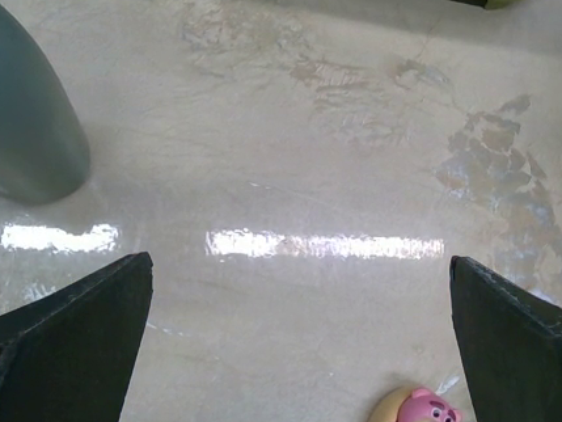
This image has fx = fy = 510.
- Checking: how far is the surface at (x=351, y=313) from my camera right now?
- It's 33.5 centimetres away.
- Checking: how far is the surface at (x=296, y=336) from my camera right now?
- It's 32.5 centimetres away.
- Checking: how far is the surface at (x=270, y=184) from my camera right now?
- It's 34.0 centimetres away.
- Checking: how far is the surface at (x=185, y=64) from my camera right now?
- It's 34.4 centimetres away.
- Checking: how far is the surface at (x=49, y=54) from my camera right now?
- It's 32.8 centimetres away.
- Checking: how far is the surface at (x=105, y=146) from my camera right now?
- It's 32.4 centimetres away.
